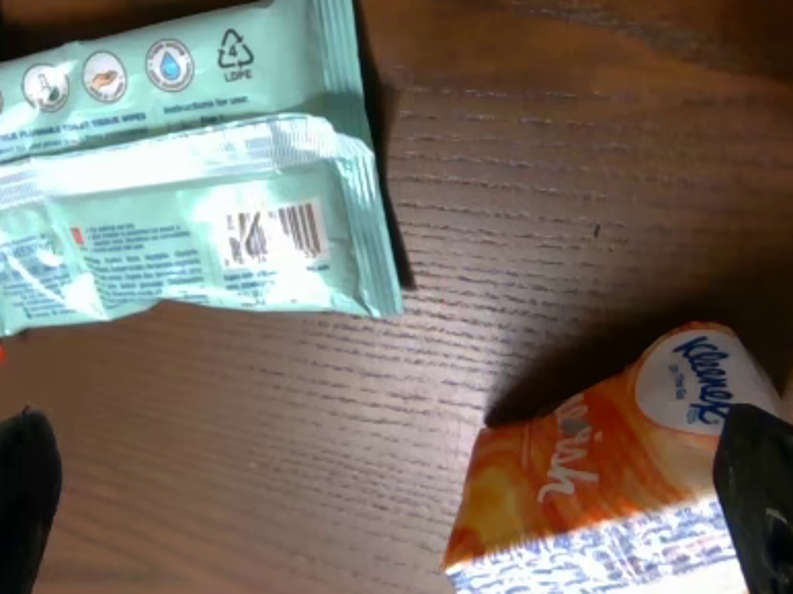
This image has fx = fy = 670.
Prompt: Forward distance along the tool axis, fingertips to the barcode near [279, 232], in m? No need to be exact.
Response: Roughly 0.08 m ahead of the tips.

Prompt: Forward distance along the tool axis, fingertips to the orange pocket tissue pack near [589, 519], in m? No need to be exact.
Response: Roughly 0.02 m ahead of the tips.

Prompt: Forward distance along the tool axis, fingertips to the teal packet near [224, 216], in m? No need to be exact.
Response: Roughly 0.08 m ahead of the tips.

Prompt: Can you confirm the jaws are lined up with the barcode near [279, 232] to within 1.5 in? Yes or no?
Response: Yes

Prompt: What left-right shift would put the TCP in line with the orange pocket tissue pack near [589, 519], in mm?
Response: About 40 mm right, I think.

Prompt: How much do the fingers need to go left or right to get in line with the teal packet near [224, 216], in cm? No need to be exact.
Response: Roughly 4 cm left for the teal packet near [224, 216].

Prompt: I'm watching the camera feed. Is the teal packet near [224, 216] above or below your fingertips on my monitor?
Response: In the frame, the teal packet near [224, 216] is above the fingertips.

